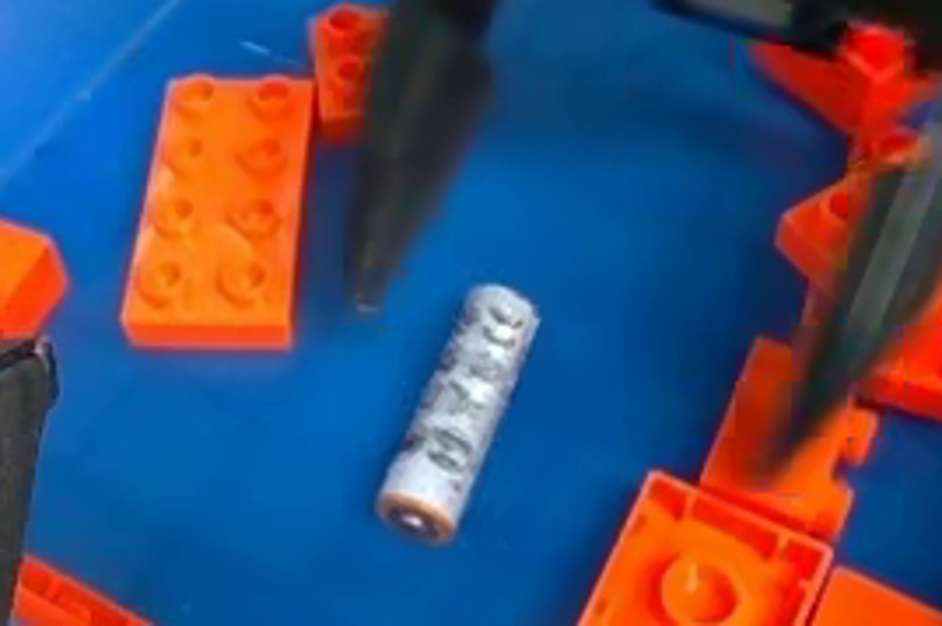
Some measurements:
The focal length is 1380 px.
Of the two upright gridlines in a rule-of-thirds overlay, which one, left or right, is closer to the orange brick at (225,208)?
left
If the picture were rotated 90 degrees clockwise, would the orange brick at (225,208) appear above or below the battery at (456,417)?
above
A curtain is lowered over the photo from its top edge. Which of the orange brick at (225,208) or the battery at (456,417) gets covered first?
the orange brick
